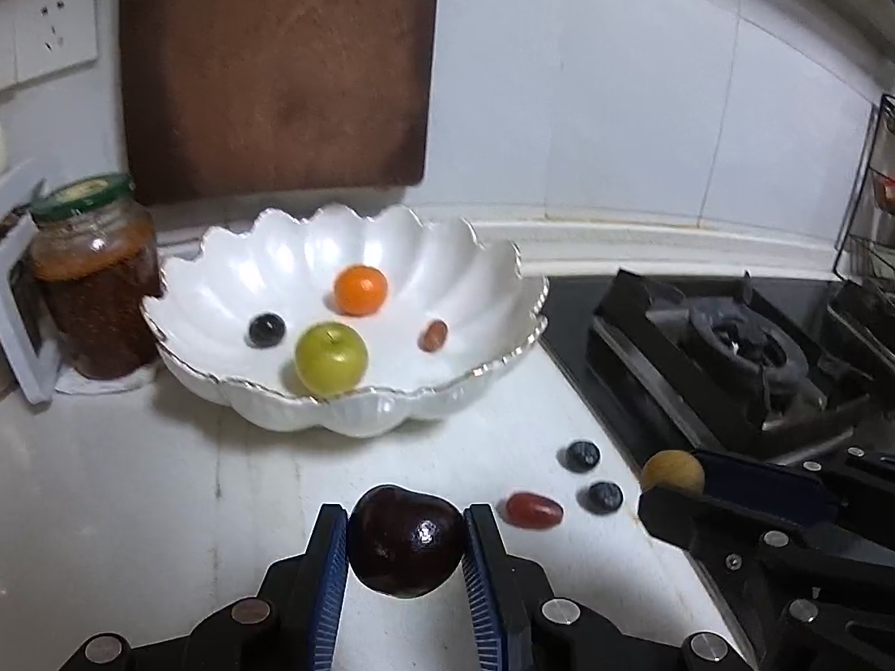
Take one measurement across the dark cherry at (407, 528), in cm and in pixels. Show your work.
Physical span ≈ 2.5 cm
Opposite edges: (390, 596), (417, 492)
Span in pixels = √((417 − 390)² + (596 − 492)²) = 107 px
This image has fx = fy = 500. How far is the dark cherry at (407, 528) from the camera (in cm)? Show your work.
Depth = focal length × physical span ÷ span in pixels = 500 × 2.5 ÷ 107 = 11.7 cm
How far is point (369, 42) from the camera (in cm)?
33.7
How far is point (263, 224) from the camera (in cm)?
41.9
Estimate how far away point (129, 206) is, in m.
0.300
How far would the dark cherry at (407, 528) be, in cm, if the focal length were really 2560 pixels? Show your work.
Depth = focal length × physical span ÷ span in pixels = 2560 × 2.5 ÷ 107 = 59.8 cm
